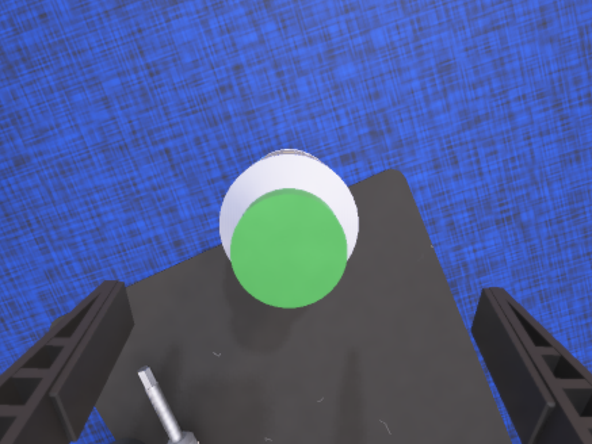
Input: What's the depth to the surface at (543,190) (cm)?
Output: About 21.9 cm.
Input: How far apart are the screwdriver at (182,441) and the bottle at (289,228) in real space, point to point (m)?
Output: 0.175 m
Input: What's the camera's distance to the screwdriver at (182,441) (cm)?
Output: Somewhere near 22.7 cm.
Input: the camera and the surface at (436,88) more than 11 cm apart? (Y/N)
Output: Y
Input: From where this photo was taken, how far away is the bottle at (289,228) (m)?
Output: 0.108 m.
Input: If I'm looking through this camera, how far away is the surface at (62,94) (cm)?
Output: 20.6 cm.
